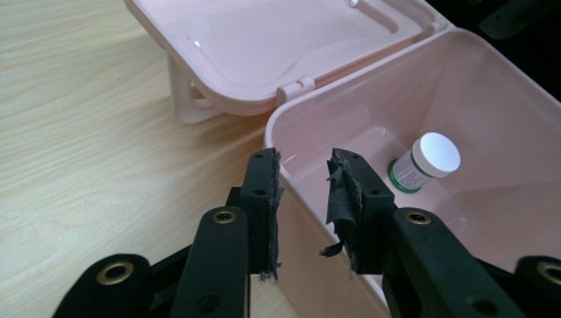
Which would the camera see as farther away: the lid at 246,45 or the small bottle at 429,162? the small bottle
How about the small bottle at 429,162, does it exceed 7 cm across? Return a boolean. false
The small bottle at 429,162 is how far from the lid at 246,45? 18.0 cm
